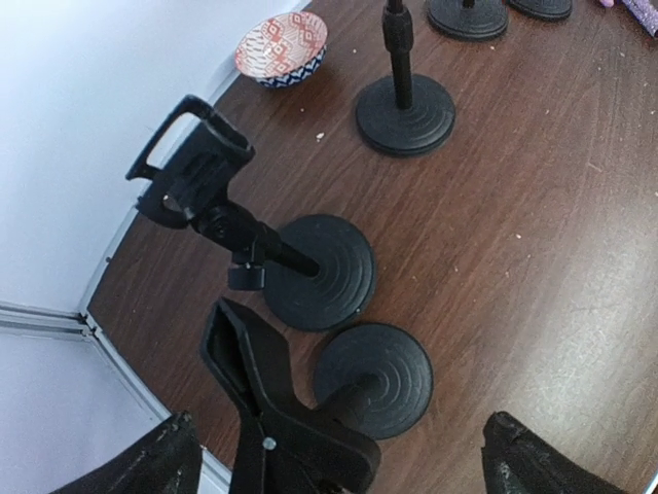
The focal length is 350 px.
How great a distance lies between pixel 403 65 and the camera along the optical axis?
26.9 cm

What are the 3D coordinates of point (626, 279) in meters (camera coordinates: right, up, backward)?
(0.291, -0.022, -0.266)

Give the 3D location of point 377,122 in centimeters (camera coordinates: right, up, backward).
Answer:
(4.1, 14.1, -34.3)

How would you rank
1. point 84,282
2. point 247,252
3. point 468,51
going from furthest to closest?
point 84,282
point 468,51
point 247,252

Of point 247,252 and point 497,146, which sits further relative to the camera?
point 497,146

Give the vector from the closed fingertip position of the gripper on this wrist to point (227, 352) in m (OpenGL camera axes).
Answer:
(-0.038, 0.022, -0.015)

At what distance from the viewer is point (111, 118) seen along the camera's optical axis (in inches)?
13.39

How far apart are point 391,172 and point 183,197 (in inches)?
10.12

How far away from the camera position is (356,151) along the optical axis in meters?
0.360

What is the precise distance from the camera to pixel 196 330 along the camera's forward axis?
355 mm

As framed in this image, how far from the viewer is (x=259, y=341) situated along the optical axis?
0.109 m

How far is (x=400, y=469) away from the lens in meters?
0.279

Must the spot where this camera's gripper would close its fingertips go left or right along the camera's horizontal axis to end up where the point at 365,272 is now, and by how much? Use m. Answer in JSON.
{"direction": "right", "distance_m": 0.023}

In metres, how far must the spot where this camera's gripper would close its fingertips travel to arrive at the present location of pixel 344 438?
0.001

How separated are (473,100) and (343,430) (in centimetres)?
36.9

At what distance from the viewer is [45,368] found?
0.310 meters

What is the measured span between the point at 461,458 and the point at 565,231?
240mm

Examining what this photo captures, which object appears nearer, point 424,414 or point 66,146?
point 424,414

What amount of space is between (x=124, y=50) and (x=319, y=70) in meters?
0.245

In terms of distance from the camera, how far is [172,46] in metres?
0.351

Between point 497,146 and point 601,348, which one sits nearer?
point 601,348

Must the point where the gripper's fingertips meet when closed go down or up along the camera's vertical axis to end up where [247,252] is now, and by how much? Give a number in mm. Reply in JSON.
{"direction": "up", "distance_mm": 56}

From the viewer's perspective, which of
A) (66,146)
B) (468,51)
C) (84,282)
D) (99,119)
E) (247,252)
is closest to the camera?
(247,252)

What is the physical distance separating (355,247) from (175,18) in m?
0.362

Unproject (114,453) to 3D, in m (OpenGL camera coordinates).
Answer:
(-0.248, -0.217, -0.286)

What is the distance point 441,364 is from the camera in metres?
0.294

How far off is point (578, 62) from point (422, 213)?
1.021ft
